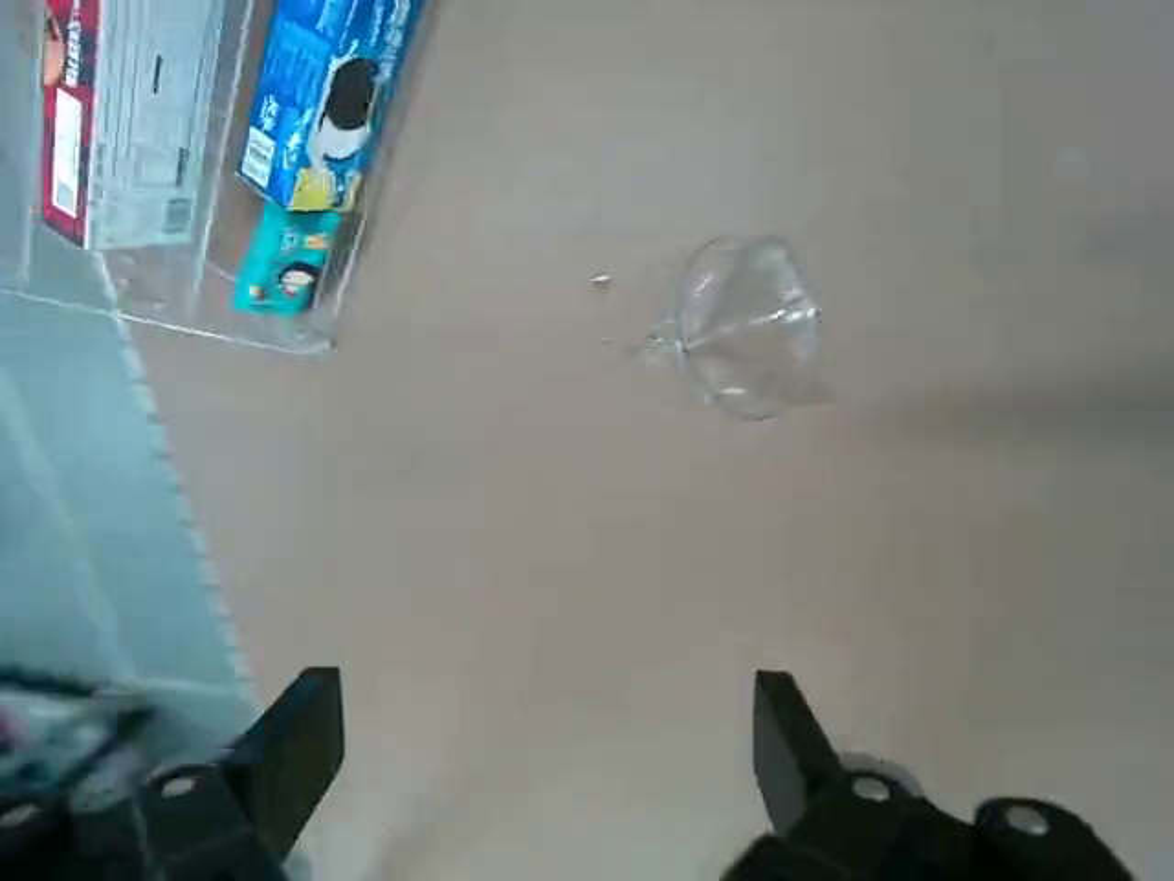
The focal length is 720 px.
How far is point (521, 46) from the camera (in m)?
0.474
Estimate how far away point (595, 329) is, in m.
0.519
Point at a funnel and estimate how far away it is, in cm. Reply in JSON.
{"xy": [743, 329], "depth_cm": 47.8}
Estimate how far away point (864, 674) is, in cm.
52.4
